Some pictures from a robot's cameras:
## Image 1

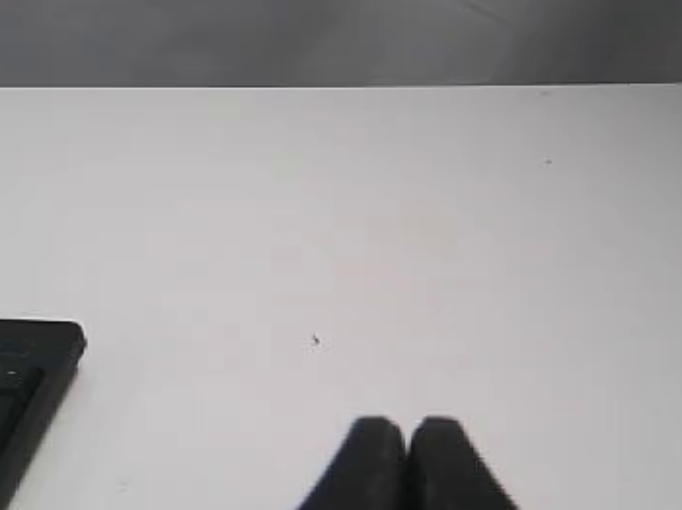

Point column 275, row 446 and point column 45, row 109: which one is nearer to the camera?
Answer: The nearer one is point column 275, row 446.
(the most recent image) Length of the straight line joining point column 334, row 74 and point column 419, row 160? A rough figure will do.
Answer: That's roughly 15 in.
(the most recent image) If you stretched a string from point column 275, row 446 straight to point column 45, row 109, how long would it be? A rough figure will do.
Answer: 14 in or so.
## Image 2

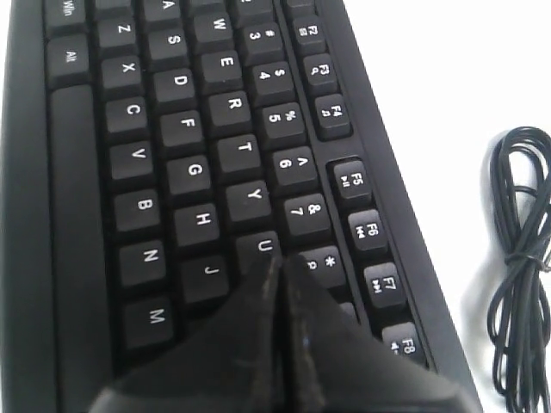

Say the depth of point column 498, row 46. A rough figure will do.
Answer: That's 8 in.
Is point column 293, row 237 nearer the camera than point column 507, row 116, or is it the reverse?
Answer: Point column 293, row 237, it seems.
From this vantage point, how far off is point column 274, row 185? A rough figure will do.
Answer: The camera is 6 in from point column 274, row 185.
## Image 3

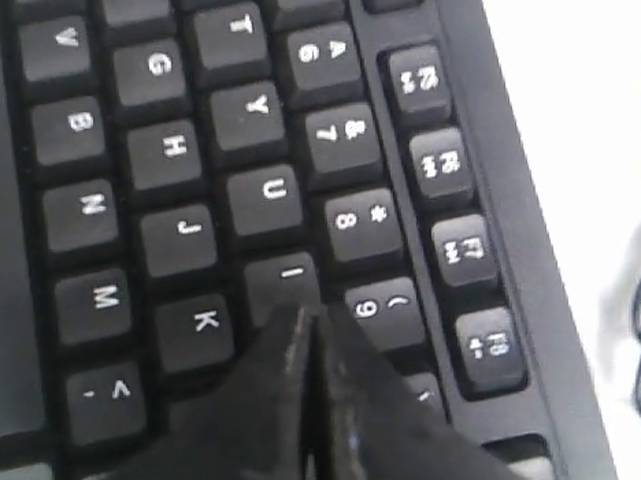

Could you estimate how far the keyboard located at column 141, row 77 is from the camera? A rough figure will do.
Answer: It's roughly 6 in from the lens.
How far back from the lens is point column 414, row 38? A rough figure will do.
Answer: Roughly 6 in from the viewpoint.
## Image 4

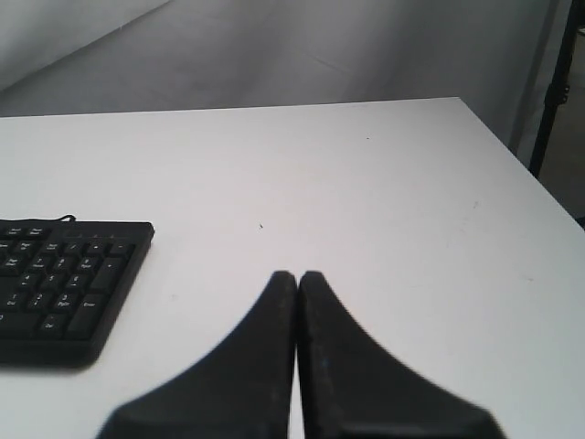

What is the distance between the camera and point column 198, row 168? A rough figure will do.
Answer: Somewhere near 21 in.
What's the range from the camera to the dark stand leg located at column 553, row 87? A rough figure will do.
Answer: Approximately 34 in.
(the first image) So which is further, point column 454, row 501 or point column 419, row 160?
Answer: Looks like point column 419, row 160.
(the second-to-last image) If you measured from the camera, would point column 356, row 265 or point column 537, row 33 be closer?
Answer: It looks like point column 356, row 265 is nearer.
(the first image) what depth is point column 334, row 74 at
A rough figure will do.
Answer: Roughly 37 in.
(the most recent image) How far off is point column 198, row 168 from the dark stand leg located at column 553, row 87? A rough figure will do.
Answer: Looks like 28 in.
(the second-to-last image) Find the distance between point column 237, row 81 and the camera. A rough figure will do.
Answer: The camera is 6 in from point column 237, row 81.
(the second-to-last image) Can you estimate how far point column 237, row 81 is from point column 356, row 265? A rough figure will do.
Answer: Best guess: 2 in.
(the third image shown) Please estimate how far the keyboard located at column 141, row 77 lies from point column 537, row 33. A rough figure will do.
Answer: I'd say 4 in.
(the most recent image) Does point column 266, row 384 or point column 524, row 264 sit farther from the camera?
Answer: The farther one is point column 524, row 264.
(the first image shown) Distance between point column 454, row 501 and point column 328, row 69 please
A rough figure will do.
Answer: ~34 in
